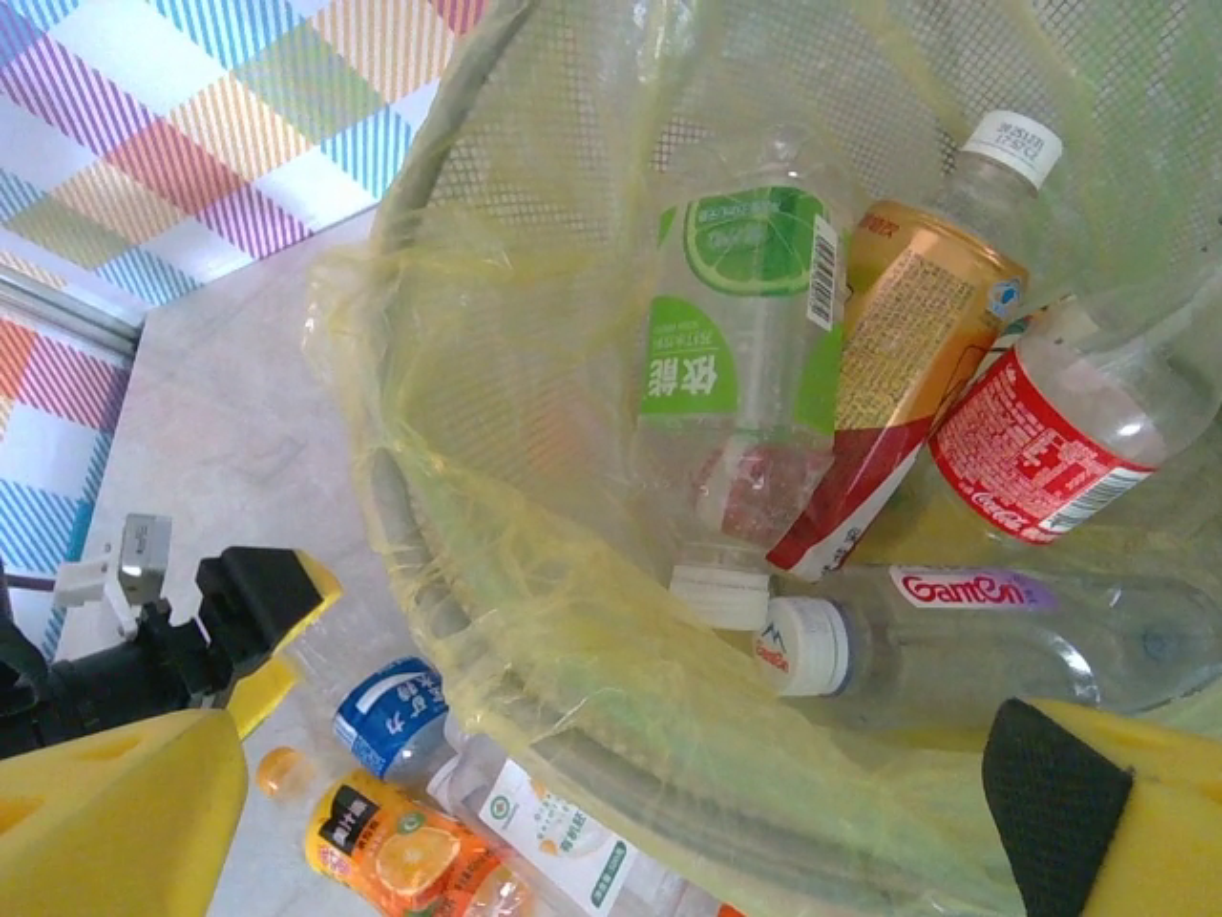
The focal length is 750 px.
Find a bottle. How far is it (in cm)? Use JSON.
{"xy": [736, 421], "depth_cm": 22.8}
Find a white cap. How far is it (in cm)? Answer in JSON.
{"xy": [1016, 142], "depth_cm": 25.7}
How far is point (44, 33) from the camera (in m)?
0.554
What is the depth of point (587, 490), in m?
0.242
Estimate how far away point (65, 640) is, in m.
0.731
